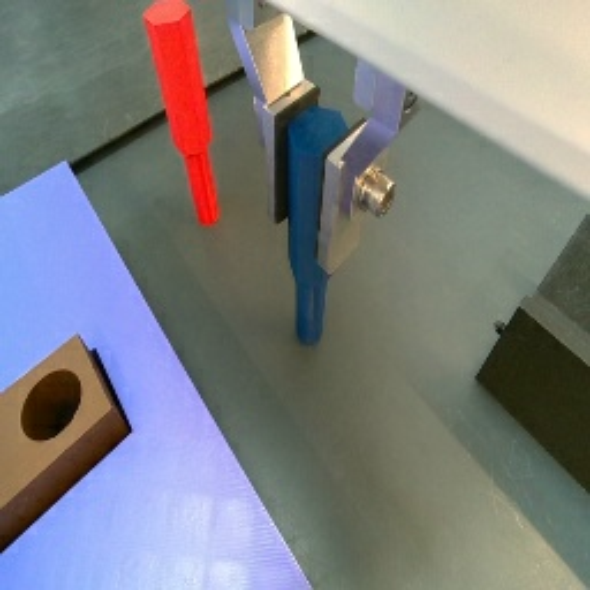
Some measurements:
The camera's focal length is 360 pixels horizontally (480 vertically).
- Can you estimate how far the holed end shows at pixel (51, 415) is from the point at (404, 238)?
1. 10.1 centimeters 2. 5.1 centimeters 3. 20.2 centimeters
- 3
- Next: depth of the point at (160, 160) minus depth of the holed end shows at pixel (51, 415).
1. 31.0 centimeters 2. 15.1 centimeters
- 2
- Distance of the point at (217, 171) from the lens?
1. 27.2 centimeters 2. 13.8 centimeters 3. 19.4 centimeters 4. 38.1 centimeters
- 1
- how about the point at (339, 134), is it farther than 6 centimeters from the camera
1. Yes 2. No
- 1
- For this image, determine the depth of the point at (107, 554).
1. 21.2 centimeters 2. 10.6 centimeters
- 2
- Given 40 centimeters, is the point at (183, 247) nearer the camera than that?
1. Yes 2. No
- 1
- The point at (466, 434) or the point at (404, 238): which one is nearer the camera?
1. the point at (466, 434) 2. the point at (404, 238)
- 1
